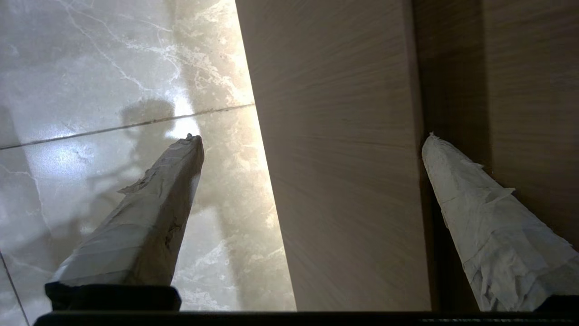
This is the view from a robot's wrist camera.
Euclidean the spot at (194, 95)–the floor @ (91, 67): 156 millimeters
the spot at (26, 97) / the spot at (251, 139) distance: 340 millimeters
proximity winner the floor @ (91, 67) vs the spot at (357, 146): the spot at (357, 146)
